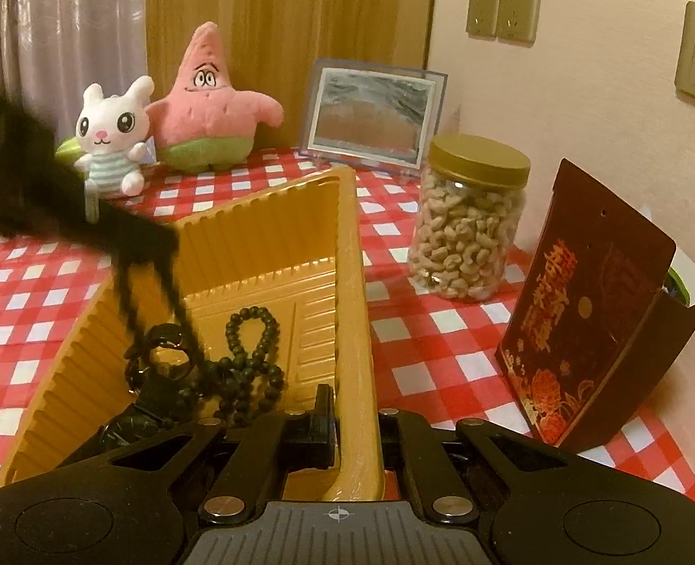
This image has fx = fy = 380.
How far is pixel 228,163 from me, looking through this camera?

approx. 57.8 cm

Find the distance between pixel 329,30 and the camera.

approx. 57.1 cm

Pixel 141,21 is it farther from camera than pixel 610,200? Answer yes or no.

yes

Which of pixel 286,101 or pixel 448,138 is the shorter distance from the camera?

pixel 448,138

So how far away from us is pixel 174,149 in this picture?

approx. 52.3 cm

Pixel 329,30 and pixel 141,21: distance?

approx. 102.1 cm

